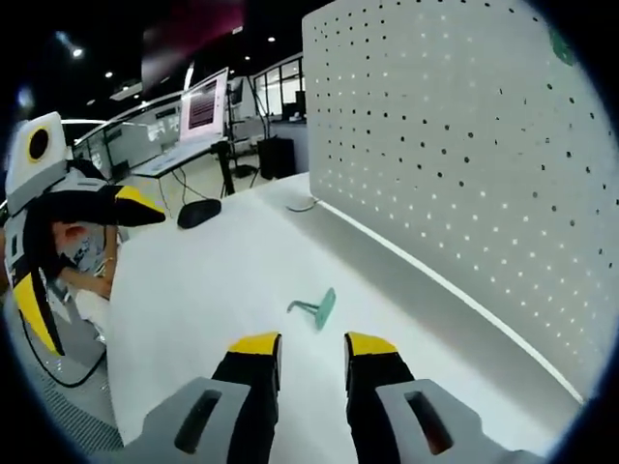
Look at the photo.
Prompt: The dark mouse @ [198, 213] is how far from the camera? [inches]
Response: 13.9 in or so.

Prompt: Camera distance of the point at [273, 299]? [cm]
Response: 21.9 cm, roughly.

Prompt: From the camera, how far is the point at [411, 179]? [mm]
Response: It's roughly 208 mm from the lens.

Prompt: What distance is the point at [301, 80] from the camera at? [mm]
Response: It's 3629 mm away.

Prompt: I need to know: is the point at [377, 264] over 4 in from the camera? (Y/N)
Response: Y

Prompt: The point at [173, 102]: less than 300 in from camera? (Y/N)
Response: Y

